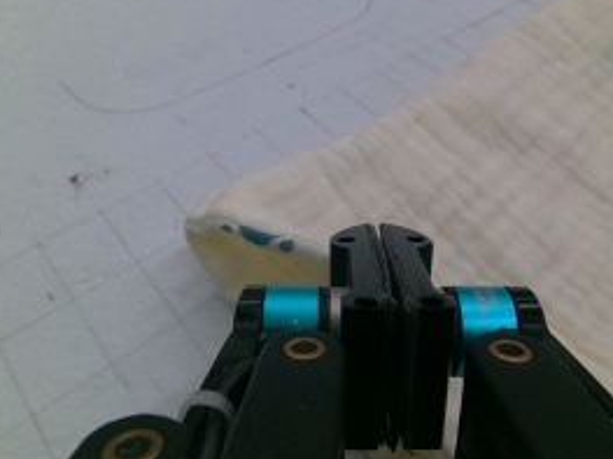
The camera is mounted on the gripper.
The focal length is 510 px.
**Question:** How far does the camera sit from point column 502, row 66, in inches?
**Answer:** 8.2in

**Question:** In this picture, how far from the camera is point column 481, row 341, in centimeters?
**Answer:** 7.2cm

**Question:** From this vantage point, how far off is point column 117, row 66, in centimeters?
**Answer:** 20.7cm

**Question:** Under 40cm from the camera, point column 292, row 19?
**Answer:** yes

